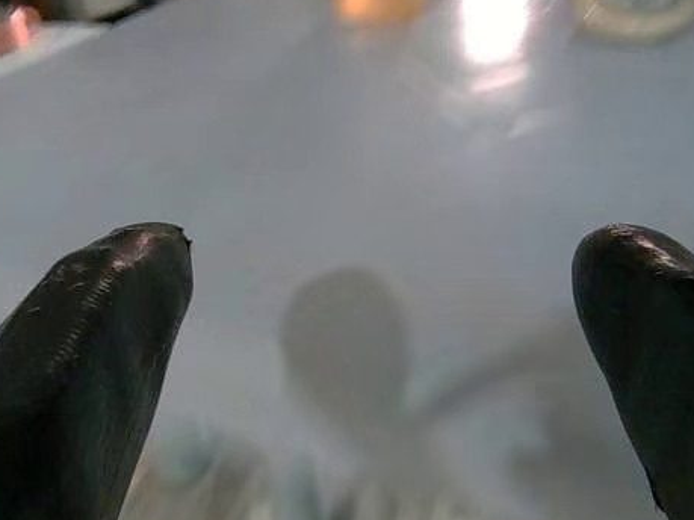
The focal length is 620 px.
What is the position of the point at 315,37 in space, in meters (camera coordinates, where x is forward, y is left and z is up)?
(0.356, 0.019, 0.132)

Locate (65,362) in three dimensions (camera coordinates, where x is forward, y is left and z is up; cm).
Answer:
(6.4, 2.9, -1.0)

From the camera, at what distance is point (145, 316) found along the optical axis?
0.276 ft

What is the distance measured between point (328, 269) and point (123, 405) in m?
0.11

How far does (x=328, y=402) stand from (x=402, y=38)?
249 mm

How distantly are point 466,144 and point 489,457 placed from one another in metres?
0.14

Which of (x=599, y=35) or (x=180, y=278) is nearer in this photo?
(x=180, y=278)

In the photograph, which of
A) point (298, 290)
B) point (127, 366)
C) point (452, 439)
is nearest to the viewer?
point (127, 366)

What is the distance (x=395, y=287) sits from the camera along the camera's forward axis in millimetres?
169

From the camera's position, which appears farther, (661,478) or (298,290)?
(298,290)

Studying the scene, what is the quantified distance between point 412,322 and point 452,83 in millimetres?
161

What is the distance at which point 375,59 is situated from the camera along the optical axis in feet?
1.05

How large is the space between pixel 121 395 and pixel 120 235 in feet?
0.08

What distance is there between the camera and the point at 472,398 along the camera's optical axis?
0.15 meters

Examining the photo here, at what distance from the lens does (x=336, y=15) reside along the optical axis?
0.38m

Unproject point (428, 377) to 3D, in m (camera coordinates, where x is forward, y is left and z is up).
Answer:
(0.153, -0.020, -0.028)

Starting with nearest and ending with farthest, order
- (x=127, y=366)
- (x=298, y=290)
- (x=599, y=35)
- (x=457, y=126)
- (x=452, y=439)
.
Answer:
(x=127, y=366)
(x=452, y=439)
(x=298, y=290)
(x=457, y=126)
(x=599, y=35)

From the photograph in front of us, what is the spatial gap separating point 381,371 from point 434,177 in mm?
90

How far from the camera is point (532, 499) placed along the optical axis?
126mm

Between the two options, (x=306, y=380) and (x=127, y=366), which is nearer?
(x=127, y=366)

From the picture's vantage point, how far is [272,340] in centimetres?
16.6

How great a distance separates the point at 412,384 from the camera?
0.502 feet

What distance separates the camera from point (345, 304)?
0.17 m
